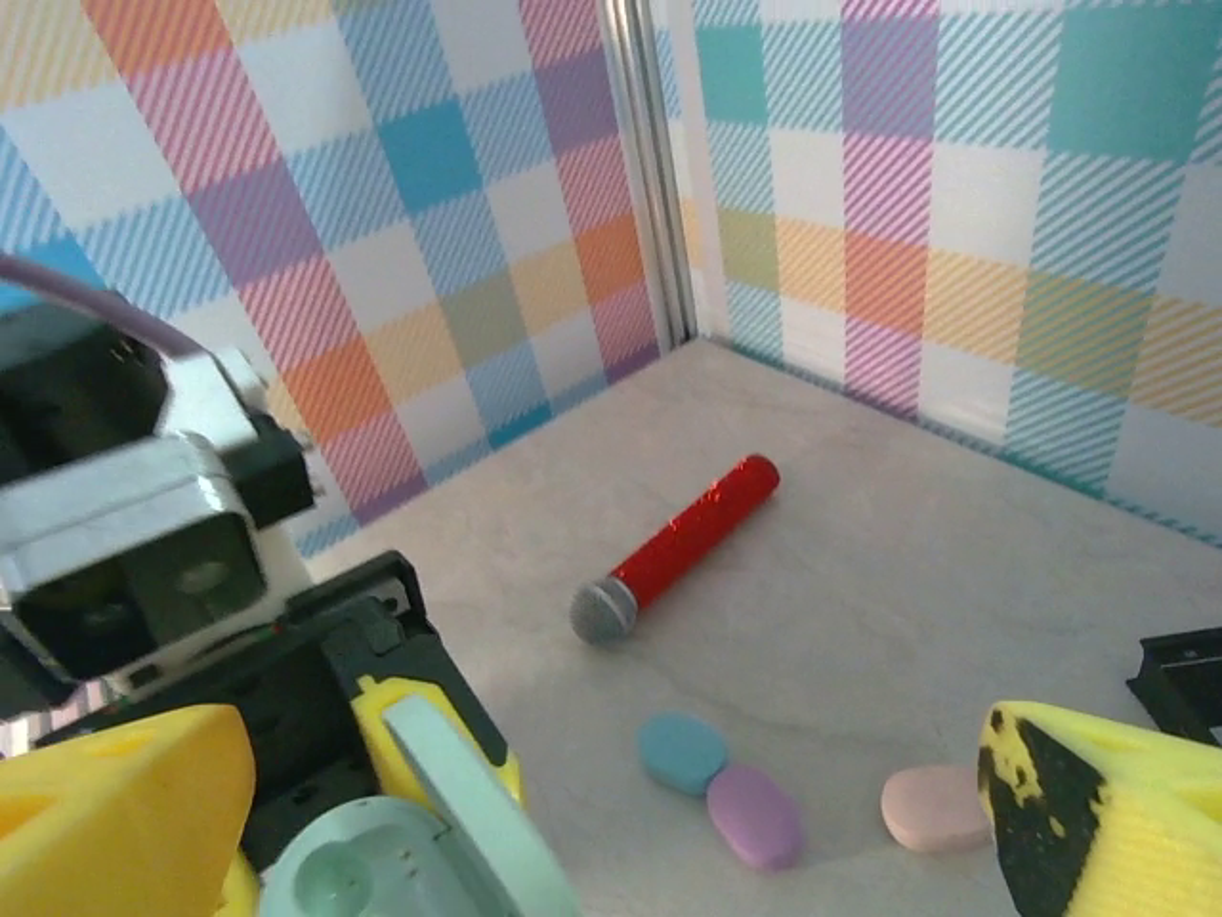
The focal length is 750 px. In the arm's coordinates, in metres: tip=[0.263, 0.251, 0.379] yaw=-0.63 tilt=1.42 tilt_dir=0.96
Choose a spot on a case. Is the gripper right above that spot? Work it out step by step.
Case: at (384, 870)
Going straight down, the gripper lands: below the picture
Error right in the picture ~ -0.058 m
Error up in the picture ~ 0.020 m
Picture right, in the arm's axes = (cos(yaw), sin(yaw)) = (cos(-0.63), sin(-0.63)) = (0.808, -0.589)
Picture up, in the arm's axes = (-sin(yaw), cos(yaw)) = (0.589, 0.808)
Move = error right * picture right + error up * picture up = -0.058 * (0.808, -0.589) + 0.020 * (0.589, 0.808) = (-0.035, 0.050) m
Target = tip + move = (0.263, 0.251) + (-0.035, 0.050) = (0.228, 0.301) m
Length of the move = sqrt((-0.035)**2 + 0.050**2) = 0.061 m
Lined up (within 0.02 m)? 0.061 >= 0.02, so no
